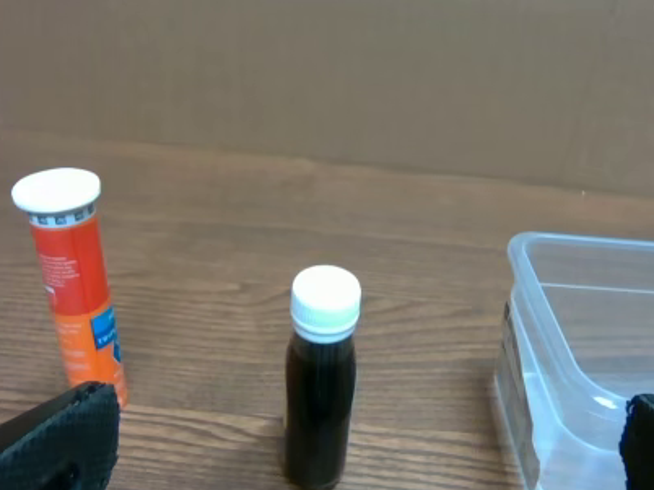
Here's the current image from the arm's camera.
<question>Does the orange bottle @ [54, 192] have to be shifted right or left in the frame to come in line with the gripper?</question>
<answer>right</answer>
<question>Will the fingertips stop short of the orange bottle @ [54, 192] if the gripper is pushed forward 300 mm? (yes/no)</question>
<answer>No</answer>
